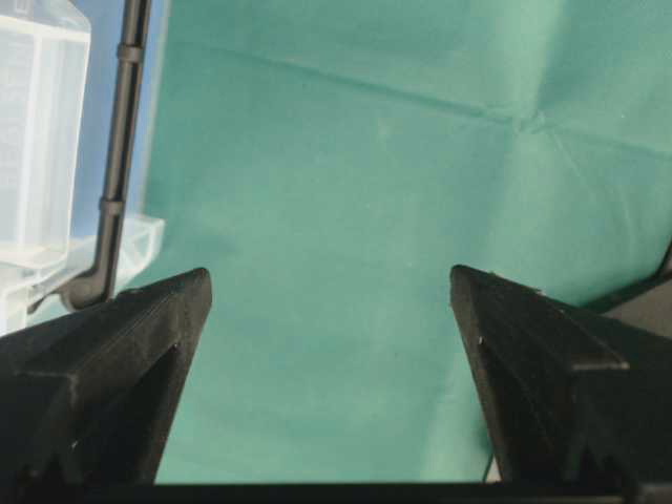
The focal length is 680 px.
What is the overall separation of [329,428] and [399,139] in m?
0.172

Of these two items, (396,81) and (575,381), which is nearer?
(575,381)

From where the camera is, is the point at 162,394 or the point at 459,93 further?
the point at 459,93

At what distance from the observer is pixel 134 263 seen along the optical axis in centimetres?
35.1

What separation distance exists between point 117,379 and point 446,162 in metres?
0.271

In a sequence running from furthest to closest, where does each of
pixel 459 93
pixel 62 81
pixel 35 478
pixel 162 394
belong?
pixel 459 93
pixel 62 81
pixel 162 394
pixel 35 478

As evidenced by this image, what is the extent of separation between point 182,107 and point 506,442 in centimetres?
28.1

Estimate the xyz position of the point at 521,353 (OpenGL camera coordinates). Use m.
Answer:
(0.033, -0.016, -0.117)

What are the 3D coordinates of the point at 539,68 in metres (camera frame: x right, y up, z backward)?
(0.102, 0.094, -0.335)

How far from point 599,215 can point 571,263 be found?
0.028 meters

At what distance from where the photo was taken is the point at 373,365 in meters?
0.386

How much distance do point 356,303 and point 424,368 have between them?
5.3 centimetres

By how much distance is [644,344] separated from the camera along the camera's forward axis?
0.102 m

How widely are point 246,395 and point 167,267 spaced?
88mm

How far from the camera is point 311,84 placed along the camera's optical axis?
34.8 centimetres

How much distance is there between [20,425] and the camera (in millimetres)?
81

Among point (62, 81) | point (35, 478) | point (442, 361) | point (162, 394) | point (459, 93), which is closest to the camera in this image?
point (35, 478)

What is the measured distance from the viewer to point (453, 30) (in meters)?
0.334

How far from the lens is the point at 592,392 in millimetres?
90

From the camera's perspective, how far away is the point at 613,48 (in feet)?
1.079

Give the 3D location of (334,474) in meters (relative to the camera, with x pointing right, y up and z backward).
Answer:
(0.001, -0.127, -0.407)

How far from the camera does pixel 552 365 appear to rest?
10.3cm
